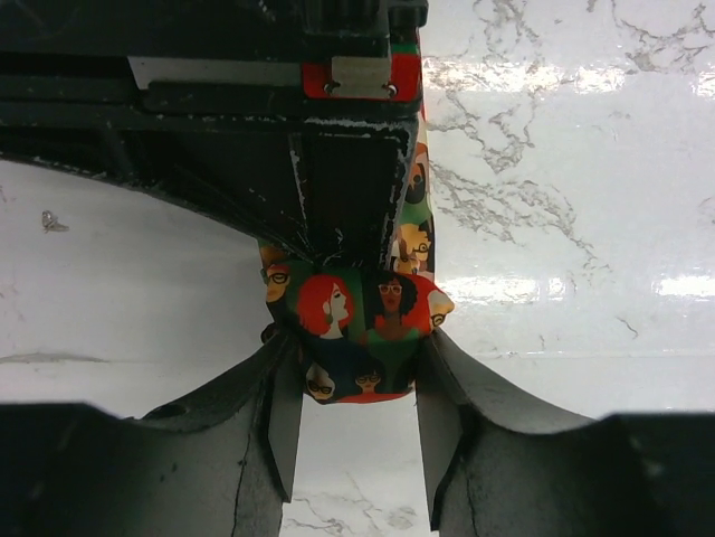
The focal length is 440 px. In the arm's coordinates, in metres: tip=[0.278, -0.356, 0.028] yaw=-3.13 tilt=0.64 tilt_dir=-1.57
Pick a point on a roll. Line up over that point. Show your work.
Roll: pixel (352, 319)
Going straight down, the gripper lands at: (359, 325)
Error right in the image ≈ -0.002 m
Error up in the image ≈ 0.012 m
Image right, in the arm's axes = (cos(yaw), sin(yaw)) = (cos(-3.13), sin(-3.13)) = (-1.000, -0.012)
Image up, in the arm's axes = (-sin(yaw), cos(yaw)) = (0.012, -1.000)
Move = error right × image right + error up × image up = -0.002 × (-1.000, -0.012) + 0.012 × (0.012, -1.000) = (0.002, -0.012) m
Goal = tip + move = (0.278, -0.356) + (0.002, -0.012) = (0.280, -0.368) m
Length of the move = √(0.002² + (-0.012)²) = 0.012 m
Lined up already (within 0.02 m)? 0.012 < 0.02, so yes
